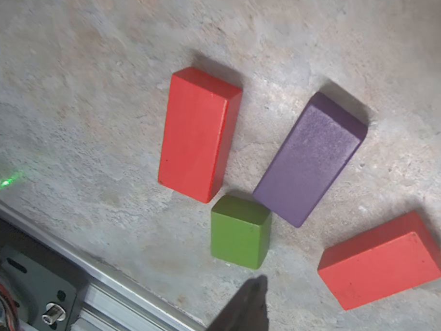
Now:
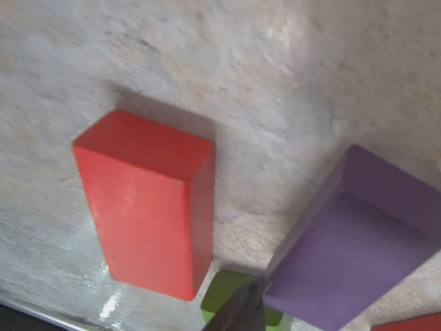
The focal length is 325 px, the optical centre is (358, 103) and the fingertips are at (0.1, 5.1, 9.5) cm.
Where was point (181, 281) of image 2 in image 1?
[204, 182]
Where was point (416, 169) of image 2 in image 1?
[352, 109]
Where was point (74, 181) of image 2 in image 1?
[146, 118]
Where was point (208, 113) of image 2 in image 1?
[243, 70]
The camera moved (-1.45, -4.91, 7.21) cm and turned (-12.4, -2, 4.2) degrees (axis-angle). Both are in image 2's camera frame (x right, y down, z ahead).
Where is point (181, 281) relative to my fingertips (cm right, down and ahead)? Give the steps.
Same point in image 1: (204, 182)
Lens distortion: small
Corrected for the turn = (204, 182) rotated by (12.4, 2, -4.2) degrees = (226, 120)
Disparity in y = 120 − 281 = -161 px
Pixels from centre = 120 − 103 = 17 px
Depth = (focal length × move down − pixels from centre × move ahead) ÷ disparity = (325 × (-4.91) − 17 × 7.21) ÷ (-161) = (-1595.75 − 122.57) ÷ (-161) = -1718.32 ÷ (-161) = 10.7 cm
Right of the camera ≈ -5.8 cm
Down from the camera ≈ 5.4 cm
From the fingertips = (right, down, depth) − fingertips = (-5.8, 5.4, 10.7) − (0.1, 5.1, 9.5) = (-5.9, 0.3, 1.2) cm
Between the fingers? no
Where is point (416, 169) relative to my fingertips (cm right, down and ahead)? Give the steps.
Same point in image 1: (352, 109)
Lens distortion: small
Corrected for the turn = (352, 109) rotated by (12.4, 2, -4.2) degrees = (361, 38)
Disparity in y = 38 − 169 = -131 px
Pixels from centre = 38 − 103 = -65 px
Depth = (focal length × move down − pixels from centre × move ahead) ÷ disparity = (325 × (-4.91) − (-65) × 7.21) ÷ (-131) = (-1595.75 − (-468.65)) ÷ (-131) = -1127.1 ÷ (-131) = 8.6 cm
Right of the camera ≈ 1.5 cm
Down from the camera ≈ 1.6 cm
From the fingertips = (right, down, depth) − fingertips = (1.5, 1.6, 8.6) − (0.1, 5.1, 9.5) = (1.4, -3.5, -0.9) cm
Between the fingers? no
